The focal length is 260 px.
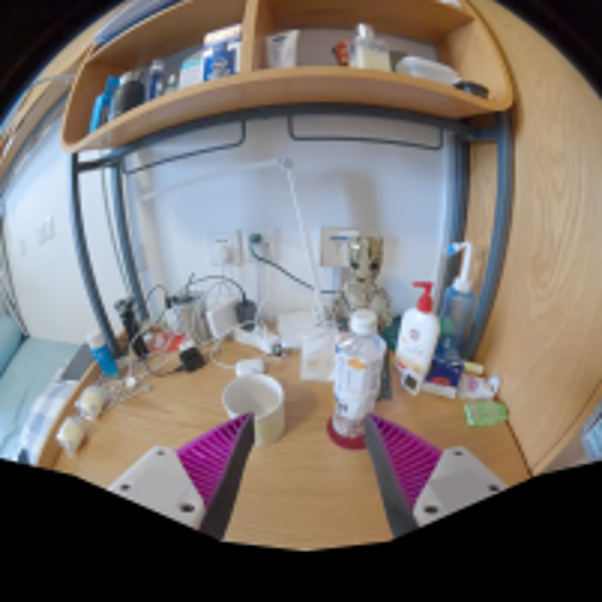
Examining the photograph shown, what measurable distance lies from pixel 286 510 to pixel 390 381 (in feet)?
1.00

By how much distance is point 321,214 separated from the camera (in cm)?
56.8

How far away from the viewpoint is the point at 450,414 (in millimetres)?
371

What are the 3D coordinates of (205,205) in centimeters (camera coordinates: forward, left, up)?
(56.4, 22.8, 22.9)

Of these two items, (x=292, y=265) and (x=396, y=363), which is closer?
(x=396, y=363)

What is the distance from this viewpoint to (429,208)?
54.8 cm

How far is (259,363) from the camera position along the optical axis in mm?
510

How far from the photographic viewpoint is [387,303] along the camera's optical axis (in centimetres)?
50.2

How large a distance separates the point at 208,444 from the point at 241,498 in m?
0.27

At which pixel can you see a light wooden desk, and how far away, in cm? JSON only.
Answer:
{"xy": [301, 495], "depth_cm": 28.1}

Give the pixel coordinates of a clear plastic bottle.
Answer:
(357,378)

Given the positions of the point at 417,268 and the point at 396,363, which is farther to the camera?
the point at 417,268

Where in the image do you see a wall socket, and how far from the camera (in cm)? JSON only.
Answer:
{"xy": [259, 250], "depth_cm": 60.7}

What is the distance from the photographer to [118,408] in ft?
1.32

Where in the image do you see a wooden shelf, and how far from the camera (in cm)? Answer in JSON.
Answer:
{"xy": [286, 100], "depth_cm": 35.2}

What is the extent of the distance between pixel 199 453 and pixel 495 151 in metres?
0.60

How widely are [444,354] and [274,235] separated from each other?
1.499 feet

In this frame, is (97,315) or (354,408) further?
(97,315)

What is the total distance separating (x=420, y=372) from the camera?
0.44 metres

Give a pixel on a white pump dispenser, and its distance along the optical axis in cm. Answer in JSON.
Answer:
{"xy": [420, 333], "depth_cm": 41.6}

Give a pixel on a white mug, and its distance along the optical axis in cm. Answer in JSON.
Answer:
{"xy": [256, 396], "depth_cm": 40.0}

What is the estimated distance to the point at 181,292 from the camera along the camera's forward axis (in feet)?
2.01

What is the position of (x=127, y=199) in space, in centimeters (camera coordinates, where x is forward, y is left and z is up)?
(54.8, 46.9, 28.1)
